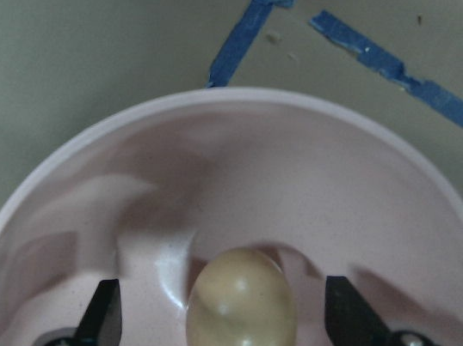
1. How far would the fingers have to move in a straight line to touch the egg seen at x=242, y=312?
0.018m.
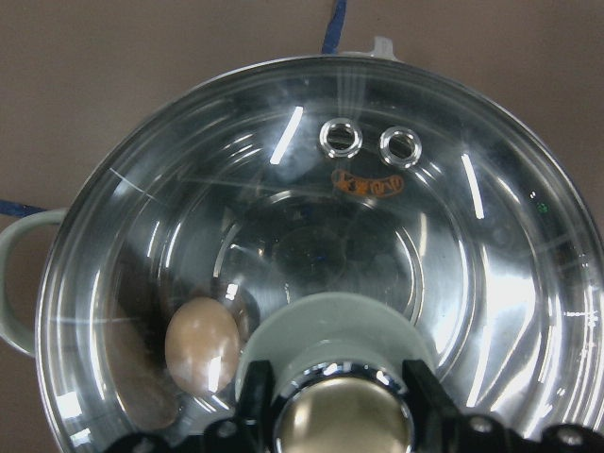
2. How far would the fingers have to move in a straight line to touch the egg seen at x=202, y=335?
0.101m.
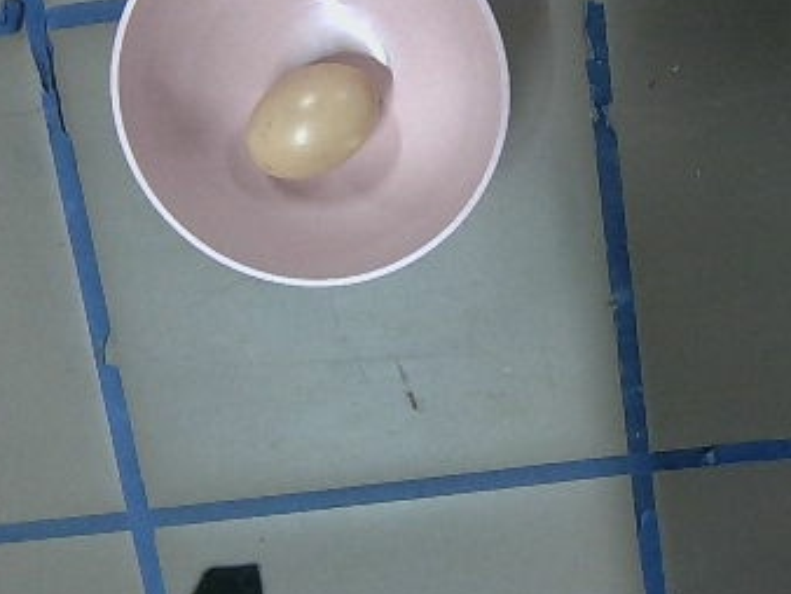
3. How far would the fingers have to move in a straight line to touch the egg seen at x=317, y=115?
0.302m.
